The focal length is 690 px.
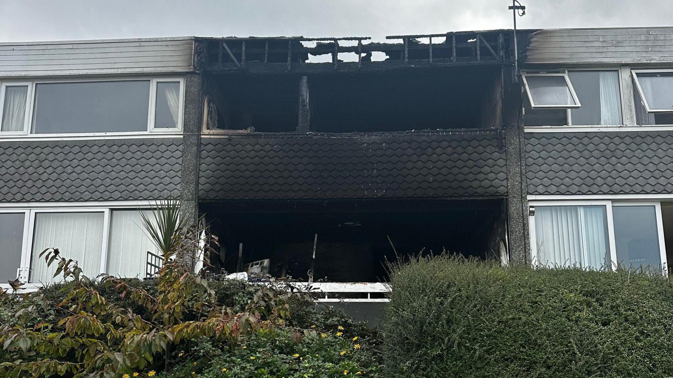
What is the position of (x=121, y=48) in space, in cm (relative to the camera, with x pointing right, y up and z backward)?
(-372, 244, -1187)

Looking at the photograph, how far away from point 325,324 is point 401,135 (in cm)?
385

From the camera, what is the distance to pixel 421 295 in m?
7.52

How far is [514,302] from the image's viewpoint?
7.41 metres

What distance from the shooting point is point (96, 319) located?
285 inches

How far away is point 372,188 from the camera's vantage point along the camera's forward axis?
36.7 feet

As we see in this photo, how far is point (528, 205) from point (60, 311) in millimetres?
7168

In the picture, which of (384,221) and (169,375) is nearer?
(169,375)

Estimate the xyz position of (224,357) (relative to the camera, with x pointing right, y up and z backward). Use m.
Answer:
(-1.31, -1.98, -8.05)

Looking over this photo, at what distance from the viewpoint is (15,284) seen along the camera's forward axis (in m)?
7.62

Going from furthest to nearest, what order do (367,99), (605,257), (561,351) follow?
(367,99), (605,257), (561,351)

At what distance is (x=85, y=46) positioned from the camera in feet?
39.0

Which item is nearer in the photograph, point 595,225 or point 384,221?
point 595,225

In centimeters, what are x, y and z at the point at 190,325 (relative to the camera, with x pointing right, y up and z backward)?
(-157, -147, -740)

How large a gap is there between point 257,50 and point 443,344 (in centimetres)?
660

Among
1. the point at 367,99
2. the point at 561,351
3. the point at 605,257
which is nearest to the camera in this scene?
the point at 561,351

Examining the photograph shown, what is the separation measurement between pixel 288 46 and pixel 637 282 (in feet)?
22.5

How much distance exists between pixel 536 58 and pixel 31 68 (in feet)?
28.4

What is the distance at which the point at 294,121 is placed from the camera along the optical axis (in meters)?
15.5

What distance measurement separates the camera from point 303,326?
8.87 metres

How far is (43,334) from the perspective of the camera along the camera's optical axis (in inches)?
307

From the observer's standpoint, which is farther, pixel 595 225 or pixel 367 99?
pixel 367 99

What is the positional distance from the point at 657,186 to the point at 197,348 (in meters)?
7.57
